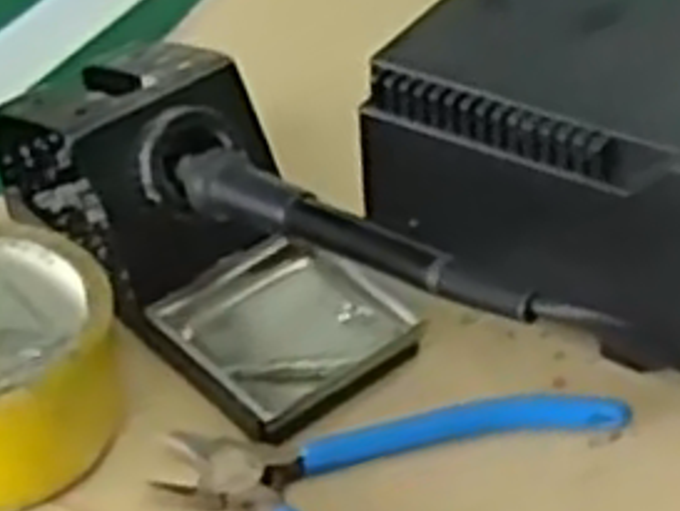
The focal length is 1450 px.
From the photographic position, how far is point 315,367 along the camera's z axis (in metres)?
0.485

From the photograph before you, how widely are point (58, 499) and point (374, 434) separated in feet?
0.331

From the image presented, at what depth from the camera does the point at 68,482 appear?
17.75 inches

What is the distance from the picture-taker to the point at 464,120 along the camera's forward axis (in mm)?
478

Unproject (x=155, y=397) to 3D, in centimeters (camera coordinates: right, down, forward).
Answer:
(-6.1, 4.7, 48.6)

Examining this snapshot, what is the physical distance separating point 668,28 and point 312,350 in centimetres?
16.4

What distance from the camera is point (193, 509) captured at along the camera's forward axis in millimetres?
445

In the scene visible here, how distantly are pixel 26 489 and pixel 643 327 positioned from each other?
20.7 cm

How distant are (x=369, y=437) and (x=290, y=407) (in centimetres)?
2.8

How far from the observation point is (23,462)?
1.426ft

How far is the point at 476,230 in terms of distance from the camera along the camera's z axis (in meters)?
0.507

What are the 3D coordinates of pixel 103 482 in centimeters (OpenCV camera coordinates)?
(-7.4, 7.1, 45.5)

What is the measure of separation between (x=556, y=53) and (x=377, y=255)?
0.110 m

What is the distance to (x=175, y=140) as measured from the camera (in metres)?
0.487

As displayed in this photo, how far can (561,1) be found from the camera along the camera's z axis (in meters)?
0.510

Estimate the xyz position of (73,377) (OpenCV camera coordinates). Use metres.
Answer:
(-0.080, 0.037, 0.439)

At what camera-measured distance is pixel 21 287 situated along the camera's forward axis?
19.62 inches

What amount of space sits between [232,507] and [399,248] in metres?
0.096
